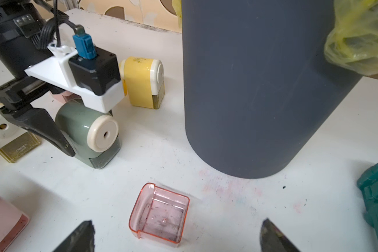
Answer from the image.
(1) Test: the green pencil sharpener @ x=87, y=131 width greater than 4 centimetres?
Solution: yes
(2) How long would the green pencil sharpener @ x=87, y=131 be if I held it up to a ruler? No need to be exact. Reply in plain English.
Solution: It comes to about 10 centimetres.
